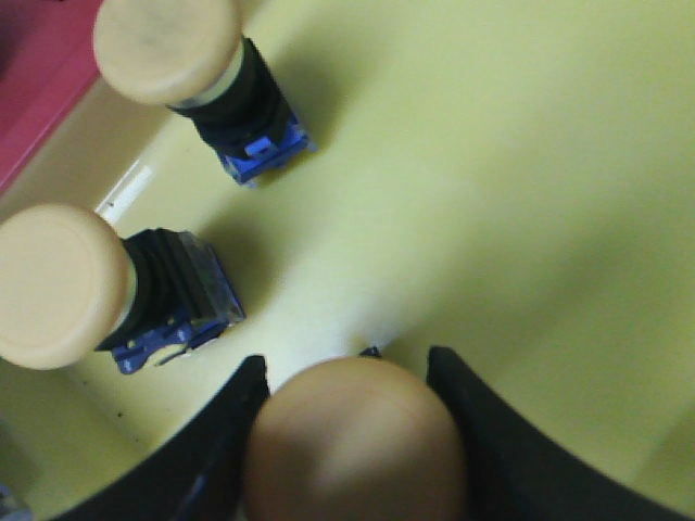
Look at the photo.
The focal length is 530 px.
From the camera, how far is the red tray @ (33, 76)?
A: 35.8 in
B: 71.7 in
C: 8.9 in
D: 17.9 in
C

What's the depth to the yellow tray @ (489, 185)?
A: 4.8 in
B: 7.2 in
B

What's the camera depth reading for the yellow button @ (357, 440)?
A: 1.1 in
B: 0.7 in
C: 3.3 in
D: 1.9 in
C

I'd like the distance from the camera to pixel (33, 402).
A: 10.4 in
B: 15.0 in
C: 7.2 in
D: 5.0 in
C

